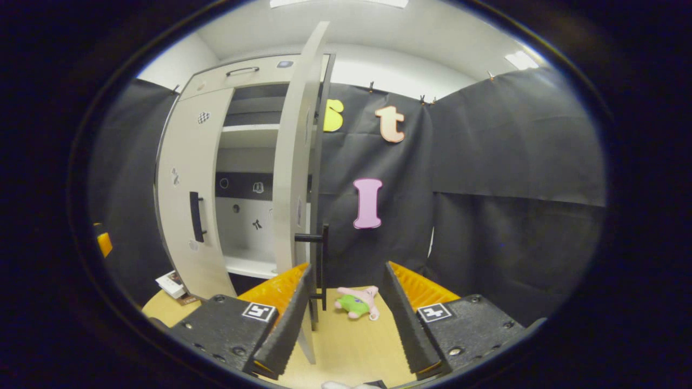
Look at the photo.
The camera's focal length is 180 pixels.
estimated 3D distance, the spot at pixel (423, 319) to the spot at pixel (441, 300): 1.0 inches
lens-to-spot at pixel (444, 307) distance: 2.3 inches
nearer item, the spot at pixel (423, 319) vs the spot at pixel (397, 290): the spot at pixel (423, 319)
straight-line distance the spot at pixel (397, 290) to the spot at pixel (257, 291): 3.4 inches
